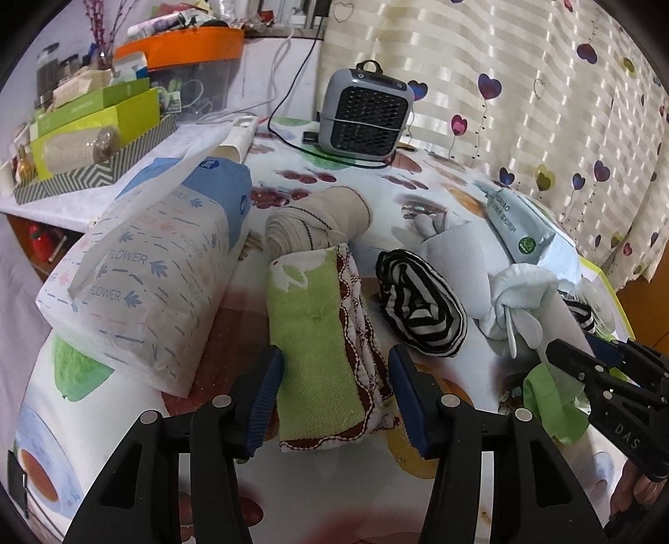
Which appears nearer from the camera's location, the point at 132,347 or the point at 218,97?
the point at 132,347

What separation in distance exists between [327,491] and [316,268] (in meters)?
0.121

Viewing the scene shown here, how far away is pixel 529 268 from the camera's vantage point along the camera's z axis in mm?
161

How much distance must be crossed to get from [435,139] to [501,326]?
1.568ft

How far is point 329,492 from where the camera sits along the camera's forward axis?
3.79 inches

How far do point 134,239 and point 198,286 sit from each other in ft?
0.125

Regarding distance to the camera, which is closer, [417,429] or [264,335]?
[417,429]

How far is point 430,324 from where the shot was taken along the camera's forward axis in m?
0.148

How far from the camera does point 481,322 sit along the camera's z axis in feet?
0.584

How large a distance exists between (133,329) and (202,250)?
51mm

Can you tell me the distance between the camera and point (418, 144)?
48.8 centimetres

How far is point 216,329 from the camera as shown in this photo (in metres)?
0.142

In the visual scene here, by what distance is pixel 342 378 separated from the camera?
0.338ft

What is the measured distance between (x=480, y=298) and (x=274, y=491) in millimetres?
175

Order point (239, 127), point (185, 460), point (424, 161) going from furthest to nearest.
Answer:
point (424, 161) → point (239, 127) → point (185, 460)

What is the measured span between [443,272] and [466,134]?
19.60 inches

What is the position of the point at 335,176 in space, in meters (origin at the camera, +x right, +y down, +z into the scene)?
(0.002, -0.130, 0.292)

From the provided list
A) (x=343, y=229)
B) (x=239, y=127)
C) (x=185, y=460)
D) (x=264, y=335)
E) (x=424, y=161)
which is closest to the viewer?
(x=185, y=460)

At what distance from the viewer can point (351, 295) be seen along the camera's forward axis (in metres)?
0.136

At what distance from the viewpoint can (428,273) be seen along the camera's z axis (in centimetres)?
15.2

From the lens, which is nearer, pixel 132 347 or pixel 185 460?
pixel 132 347

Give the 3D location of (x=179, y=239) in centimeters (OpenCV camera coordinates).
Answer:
(-6.8, -2.0, 9.8)

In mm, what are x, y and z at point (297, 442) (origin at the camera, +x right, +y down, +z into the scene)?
(-15, 65, 92)
